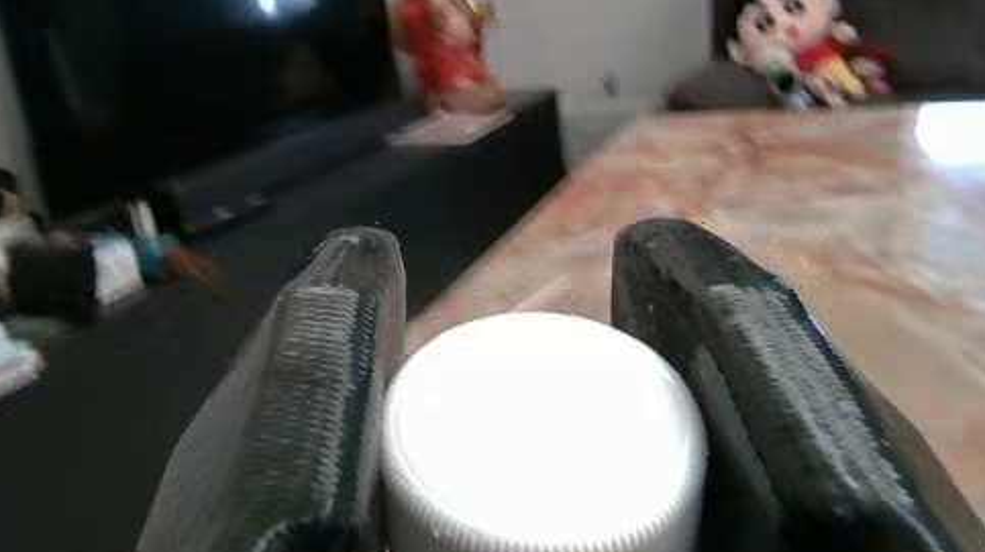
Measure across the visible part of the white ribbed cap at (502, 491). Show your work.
Physical span ≈ 2.4 cm
Opposite edges: (386, 491), (700, 491)
Span in pixels = 700 - 386 = 314 px
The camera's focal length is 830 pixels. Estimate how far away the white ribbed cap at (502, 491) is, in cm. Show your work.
Distance from the camera = focal length × physical span / span in pixels = 830 × 2.4 / 314 = 6.3 cm
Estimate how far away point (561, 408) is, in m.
0.071
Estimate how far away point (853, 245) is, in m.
0.589
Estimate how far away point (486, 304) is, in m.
0.574
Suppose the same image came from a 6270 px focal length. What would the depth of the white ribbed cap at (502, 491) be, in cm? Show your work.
Distance from the camera = focal length × physical span / span in pixels = 6270 × 2.4 / 314 = 47.9 cm
